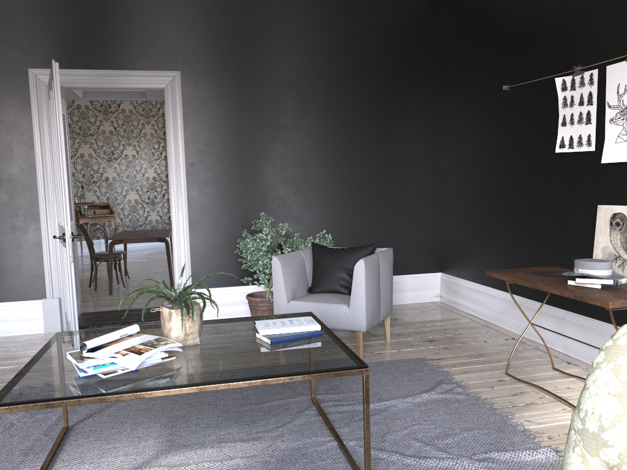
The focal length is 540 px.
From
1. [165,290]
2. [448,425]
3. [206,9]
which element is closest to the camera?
[165,290]

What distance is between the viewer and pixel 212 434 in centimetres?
293

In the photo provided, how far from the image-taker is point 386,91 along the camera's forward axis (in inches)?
232

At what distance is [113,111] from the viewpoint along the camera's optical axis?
13026 millimetres

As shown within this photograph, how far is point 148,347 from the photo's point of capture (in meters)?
2.30

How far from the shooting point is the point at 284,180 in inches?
226

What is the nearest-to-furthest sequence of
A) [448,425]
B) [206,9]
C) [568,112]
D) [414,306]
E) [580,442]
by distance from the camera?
[580,442]
[448,425]
[568,112]
[206,9]
[414,306]

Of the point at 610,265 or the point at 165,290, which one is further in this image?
the point at 610,265

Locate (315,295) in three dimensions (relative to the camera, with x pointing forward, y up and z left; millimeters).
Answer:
(4330, -394, -17)

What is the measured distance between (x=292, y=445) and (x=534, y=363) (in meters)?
2.10

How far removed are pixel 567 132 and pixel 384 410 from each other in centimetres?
249

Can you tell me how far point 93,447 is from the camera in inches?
111

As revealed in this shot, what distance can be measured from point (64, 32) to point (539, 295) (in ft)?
16.2

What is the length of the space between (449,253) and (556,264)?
1.82m

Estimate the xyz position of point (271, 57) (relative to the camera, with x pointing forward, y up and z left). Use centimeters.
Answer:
(560, 194, 43)

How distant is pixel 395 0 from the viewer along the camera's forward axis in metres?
5.84

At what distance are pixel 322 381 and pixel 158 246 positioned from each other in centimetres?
1116

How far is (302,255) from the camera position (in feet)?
15.0

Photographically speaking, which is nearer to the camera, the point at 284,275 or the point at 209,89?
the point at 284,275

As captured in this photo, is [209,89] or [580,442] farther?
[209,89]

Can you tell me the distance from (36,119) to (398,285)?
406 centimetres

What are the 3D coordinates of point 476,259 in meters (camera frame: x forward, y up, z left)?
(5.45, -0.14, -1.64)

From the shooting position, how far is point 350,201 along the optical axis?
19.4 feet
